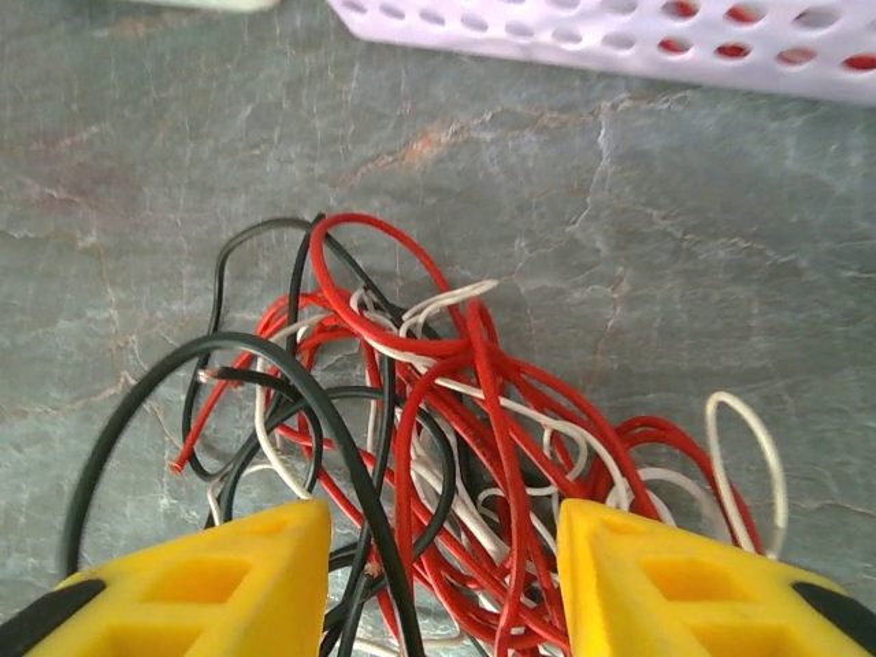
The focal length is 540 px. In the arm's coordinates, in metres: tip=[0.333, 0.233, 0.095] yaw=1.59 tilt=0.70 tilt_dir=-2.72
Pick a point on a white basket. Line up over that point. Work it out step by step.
White basket: at (783, 47)
Spot straight below the gripper: (519, 484)
Offset right in the picture ≈ 0.075 m
Offset up in the picture ≈ 0.110 m
Picture right, in the arm's axes = (cos(yaw), sin(yaw)) = (cos(1.59), sin(1.59)) = (-0.019, 1.000)
Picture up, in the arm's axes = (-sin(yaw), cos(yaw)) = (-1.000, -0.019)
Move = offset right × picture right + offset up × picture up = 0.075 × (-0.019, 1.000) + 0.110 × (-1.000, -0.019) = (-0.111, 0.073) m
Goal = tip + move = (0.333, 0.233) + (-0.111, 0.073) = (0.222, 0.306) m
Distance to move = √((-0.111)² + 0.073²) = 0.133 m
Lined up before the move (within 0.02 m)? 0.133 ≥ 0.02, so no
